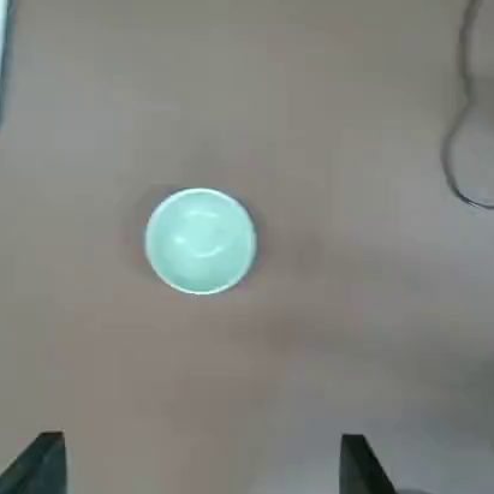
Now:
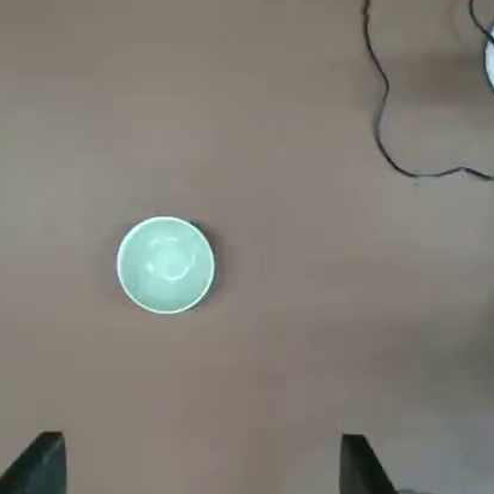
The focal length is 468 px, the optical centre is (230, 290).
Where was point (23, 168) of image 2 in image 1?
[59, 99]
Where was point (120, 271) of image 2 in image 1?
[149, 238]
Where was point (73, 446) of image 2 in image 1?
[56, 409]
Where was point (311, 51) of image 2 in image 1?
[403, 46]
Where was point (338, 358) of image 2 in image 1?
[350, 371]
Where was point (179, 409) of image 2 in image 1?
[177, 392]
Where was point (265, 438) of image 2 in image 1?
[258, 436]
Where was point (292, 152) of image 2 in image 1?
[356, 150]
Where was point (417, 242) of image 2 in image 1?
[457, 271]
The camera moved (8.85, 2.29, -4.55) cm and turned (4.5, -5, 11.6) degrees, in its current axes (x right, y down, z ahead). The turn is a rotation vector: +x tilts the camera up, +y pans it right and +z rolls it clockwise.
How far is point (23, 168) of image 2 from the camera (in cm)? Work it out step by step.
Match in image 1: (59, 99)
Lens distortion: small
Corrected for the turn = (59, 99) rotated by (-4.5, 5, -11.6) degrees = (78, 177)
Disparity in x = 78 - 23 = 55 px
Pixels from centre = 78 - 230 = -152 px
Depth = (focal length × move right - pixels from centre × move ahead) / disparity = (468 × 8.85 - (-152) × (-4.55)) / 55 = (4141.8 - 691.6) / 55 = 3450.2 / 55 = 62.7 cm
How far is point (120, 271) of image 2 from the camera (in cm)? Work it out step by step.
Match in image 1: (149, 238)
Lens distortion: small
Corrected for the turn = (149, 238) rotated by (-4.5, 5, -11.6) degrees = (186, 288)
Disparity in x = 186 - 120 = 66 px
Pixels from centre = 186 - 230 = -44 px
Depth = (focal length × move right - pixels from centre × move ahead) / disparity = (468 × 8.85 - (-44) × (-4.55)) / 66 = (4141.8 - 200.2) / 66 = 3941.6 / 66 = 59.7 cm
